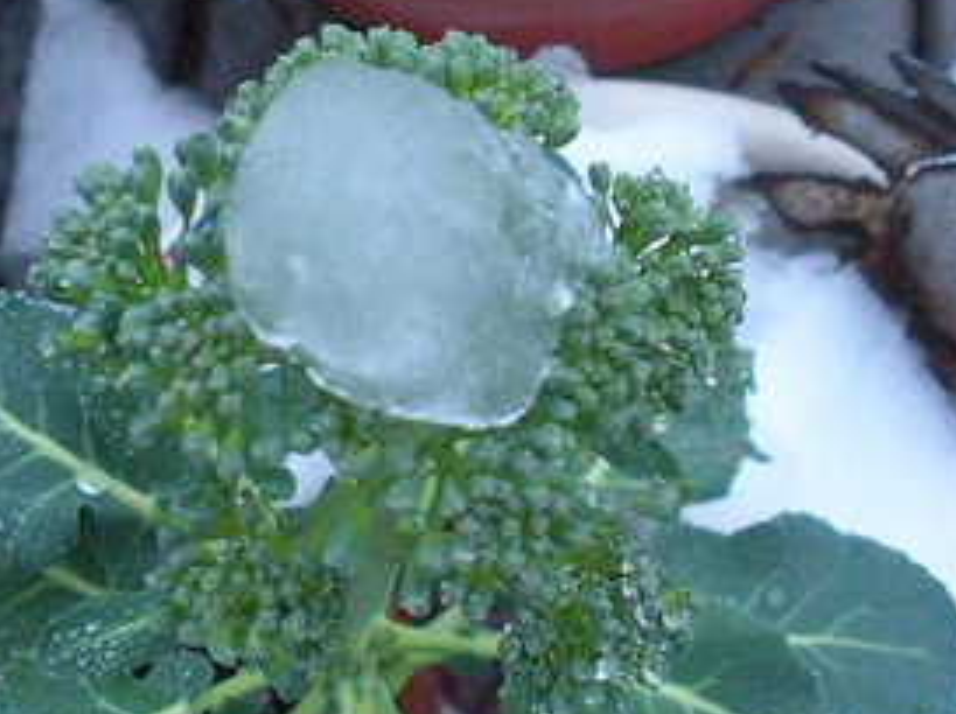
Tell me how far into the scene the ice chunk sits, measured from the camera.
Roughly 0.387 metres.
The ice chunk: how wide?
I'd say 0.050 metres.
